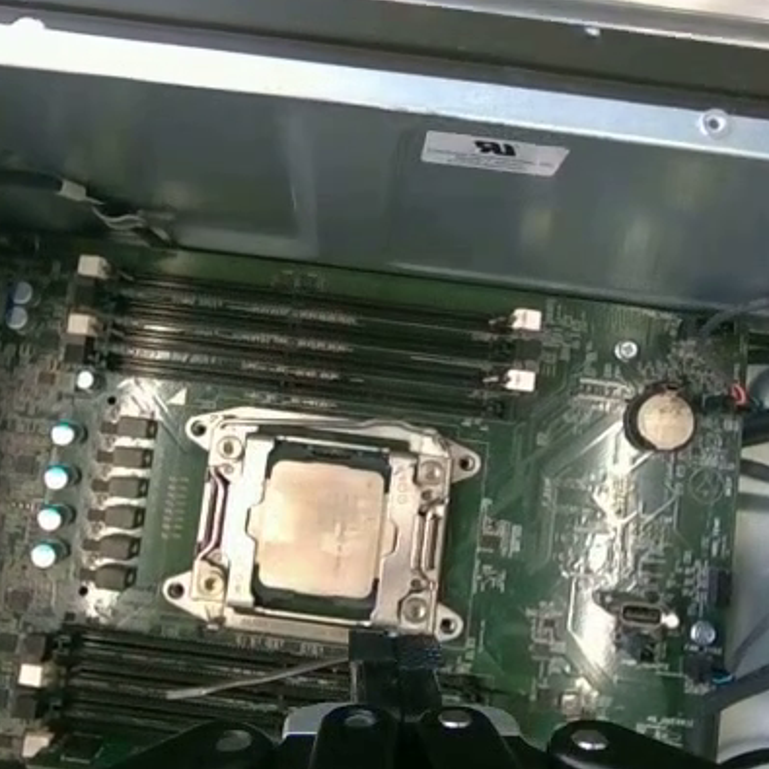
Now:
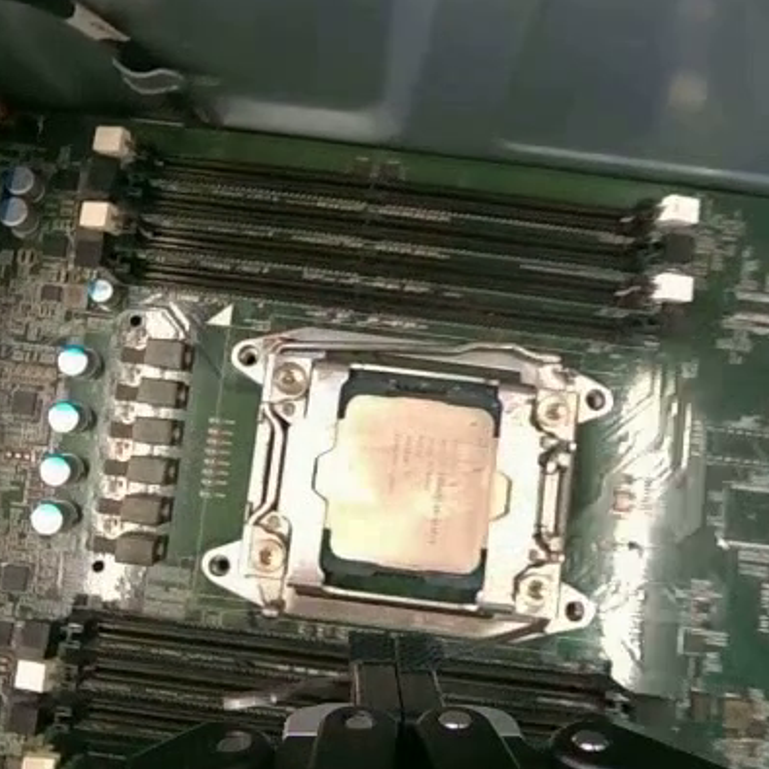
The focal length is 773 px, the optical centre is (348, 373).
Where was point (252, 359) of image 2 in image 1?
[201, 431]
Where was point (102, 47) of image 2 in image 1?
[83, 203]
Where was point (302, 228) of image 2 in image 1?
[241, 329]
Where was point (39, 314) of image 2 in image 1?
[37, 395]
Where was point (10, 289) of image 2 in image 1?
[14, 375]
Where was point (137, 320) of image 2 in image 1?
[112, 400]
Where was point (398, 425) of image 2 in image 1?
[312, 483]
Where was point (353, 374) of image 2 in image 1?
[278, 444]
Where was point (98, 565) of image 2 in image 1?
[83, 590]
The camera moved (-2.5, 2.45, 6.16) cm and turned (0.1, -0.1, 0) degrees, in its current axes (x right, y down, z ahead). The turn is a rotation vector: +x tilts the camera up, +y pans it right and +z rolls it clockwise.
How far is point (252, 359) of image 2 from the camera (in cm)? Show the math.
Match in image 1: (201, 431)
Lens distortion: small
Without the rotation = (201, 431) rotated by (-0.1, 0.1, 0) degrees = (202, 432)
Parallax in y = 432 - 359 = 73 px
Pixels from centre = 432 - 373 = 59 px
Depth = (focal length * move down - pixels from centre * move ahead) / parallax = (773 * 2.45 - 59 * 6.16) / 73 = (1893.85 - 363.44) / 73 = 1530.41 / 73 = 21.0 cm
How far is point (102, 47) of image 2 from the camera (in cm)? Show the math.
Match in image 1: (83, 203)
Lens distortion: small
Without the rotation = (83, 203) rotated by (-0.1, 0.1, 0) degrees = (85, 205)
Parallax in y = 205 - 47 = 158 px
Pixels from centre = 205 - 373 = -168 px
Depth = (focal length * move down - pixels from centre * move ahead) / parallax = (773 * 2.45 - (-168) * 6.16) / 158 = (1893.85 - (-1034.88)) / 158 = 2928.73 / 158 = 18.5 cm
